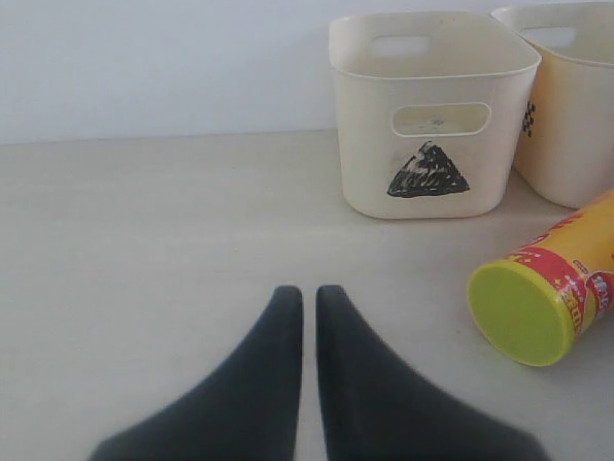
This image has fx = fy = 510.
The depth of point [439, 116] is 56 centimeters.
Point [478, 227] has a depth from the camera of 46 centimeters.
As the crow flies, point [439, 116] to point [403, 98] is 18 centimeters.
